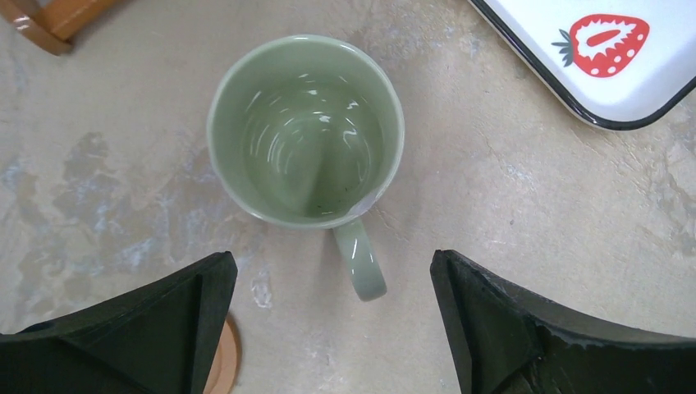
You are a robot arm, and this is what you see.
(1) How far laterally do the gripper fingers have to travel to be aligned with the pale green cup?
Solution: Left by 22 millimetres.
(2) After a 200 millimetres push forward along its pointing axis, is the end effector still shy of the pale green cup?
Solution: No.
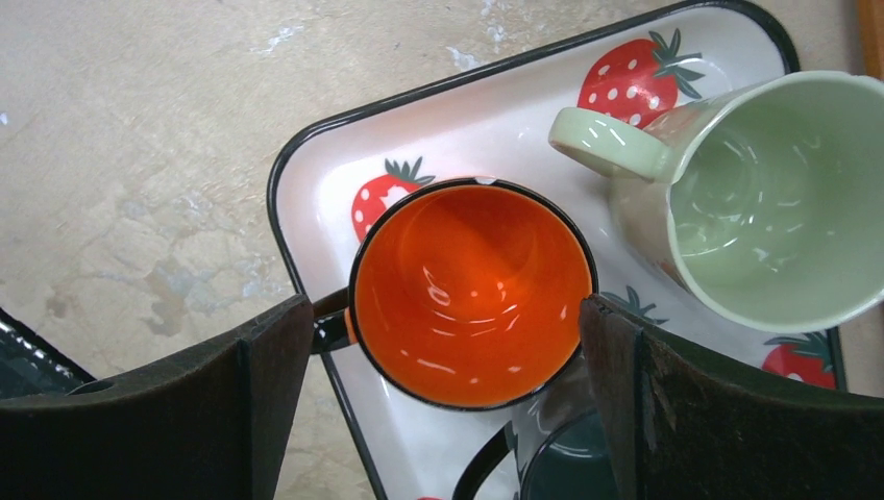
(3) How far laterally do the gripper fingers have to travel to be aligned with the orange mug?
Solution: Right by 4 millimetres.
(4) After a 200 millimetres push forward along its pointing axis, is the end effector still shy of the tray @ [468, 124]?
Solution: No.
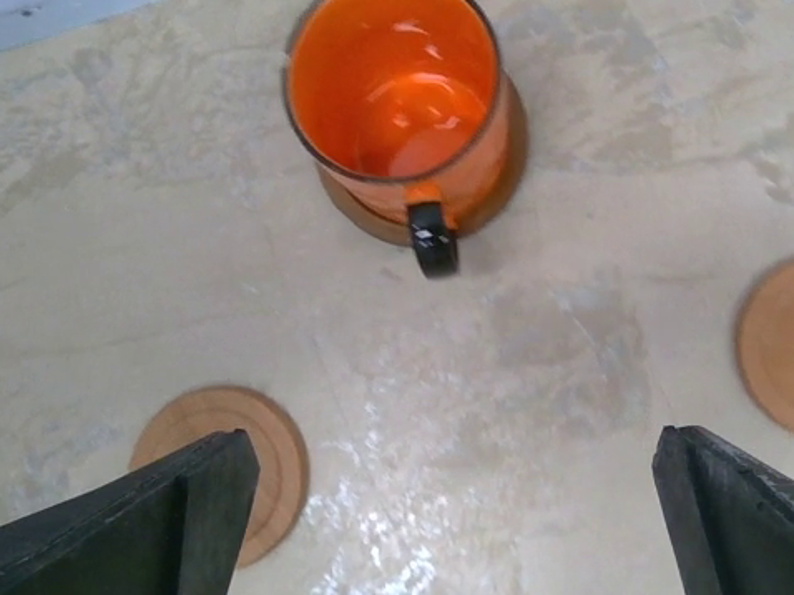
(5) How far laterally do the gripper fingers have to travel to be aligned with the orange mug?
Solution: Left by 41 millimetres.
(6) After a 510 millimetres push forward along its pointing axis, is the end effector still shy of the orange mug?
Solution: No.
